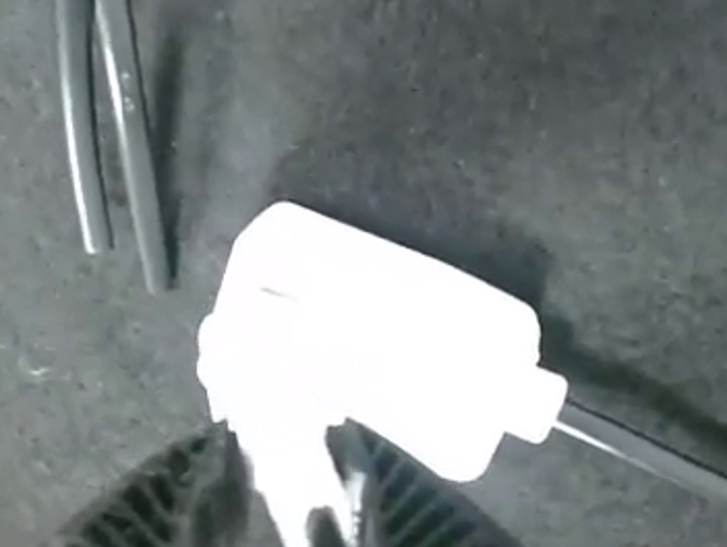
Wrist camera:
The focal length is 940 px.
the small white plug at 288,502 depth (from camera) (m):
0.13
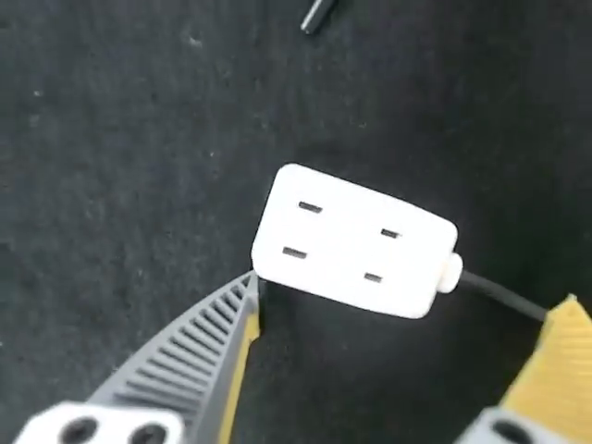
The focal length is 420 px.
the spot at 462,306 depth (from camera) (m):
0.13
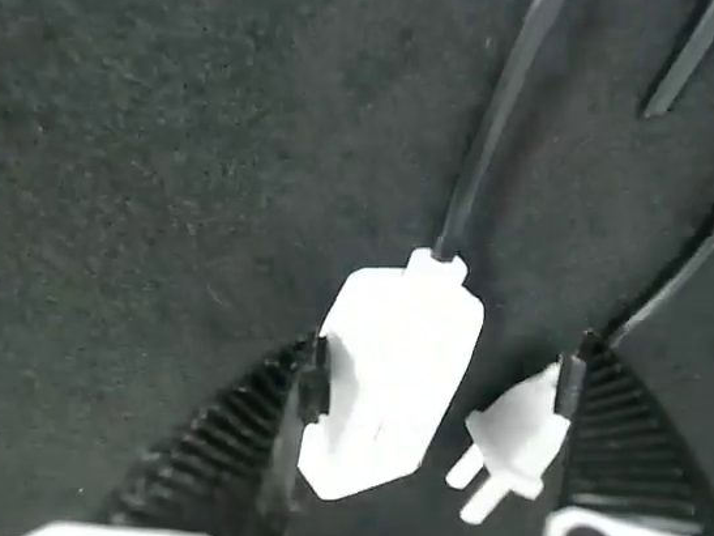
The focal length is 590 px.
the spot at 453,144 depth (from camera) (m):
0.12
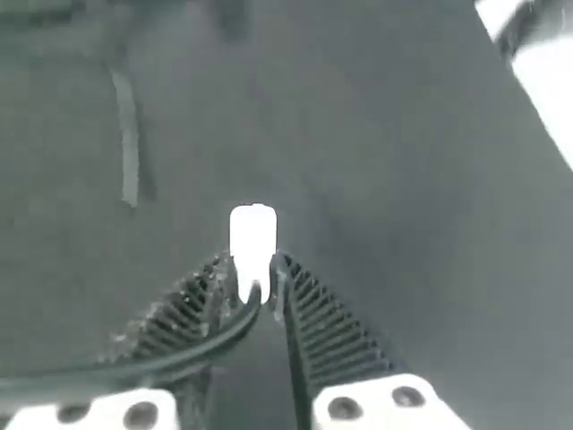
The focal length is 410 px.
the white plug at 252,231 depth (from camera) (m):
0.13
